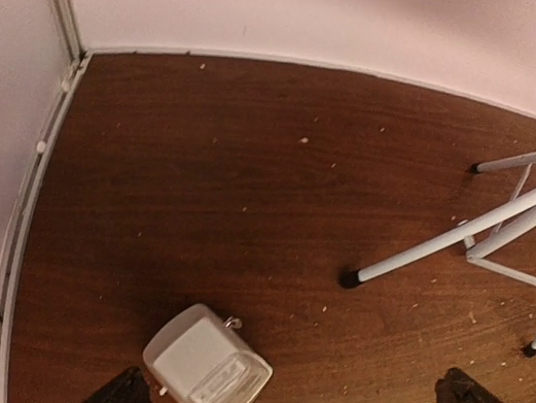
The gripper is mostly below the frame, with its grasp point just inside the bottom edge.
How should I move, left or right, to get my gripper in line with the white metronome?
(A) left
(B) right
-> (A)
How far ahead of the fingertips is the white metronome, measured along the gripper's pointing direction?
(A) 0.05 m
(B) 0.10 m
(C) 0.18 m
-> (A)
